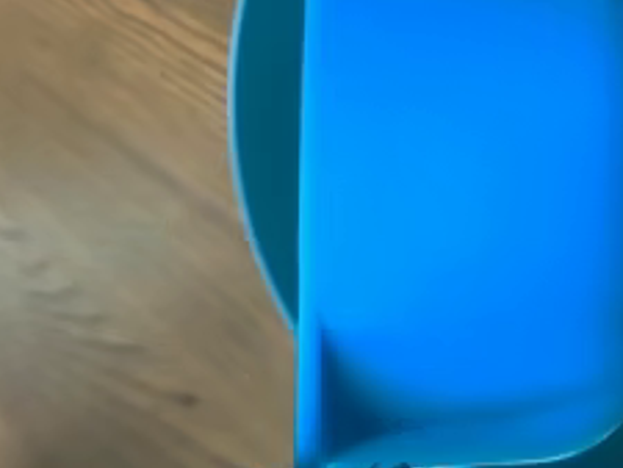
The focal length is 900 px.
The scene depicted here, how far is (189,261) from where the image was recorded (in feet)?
1.38

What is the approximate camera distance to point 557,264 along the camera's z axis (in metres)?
0.09

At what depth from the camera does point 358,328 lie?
90mm

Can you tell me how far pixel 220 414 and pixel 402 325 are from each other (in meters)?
0.34

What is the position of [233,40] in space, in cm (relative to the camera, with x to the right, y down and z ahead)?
(-2.0, -5.2, 23.8)

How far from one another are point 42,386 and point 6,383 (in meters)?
0.04

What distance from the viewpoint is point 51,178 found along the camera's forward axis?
1.655 ft

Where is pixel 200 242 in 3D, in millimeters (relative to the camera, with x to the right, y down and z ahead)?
(-51, 4, 416)

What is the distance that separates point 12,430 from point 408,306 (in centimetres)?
51.5

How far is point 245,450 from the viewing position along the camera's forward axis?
40.3cm

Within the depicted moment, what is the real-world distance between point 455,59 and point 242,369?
32.1 centimetres

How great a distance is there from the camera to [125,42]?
447 mm

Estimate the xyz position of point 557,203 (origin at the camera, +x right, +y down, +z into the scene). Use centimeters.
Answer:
(2.6, -0.3, 9.3)

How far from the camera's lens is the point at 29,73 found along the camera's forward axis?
0.52 meters

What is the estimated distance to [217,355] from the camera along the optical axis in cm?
41.3

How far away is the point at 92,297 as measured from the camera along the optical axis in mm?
482

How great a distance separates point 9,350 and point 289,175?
0.36 meters

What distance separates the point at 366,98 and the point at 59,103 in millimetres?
433
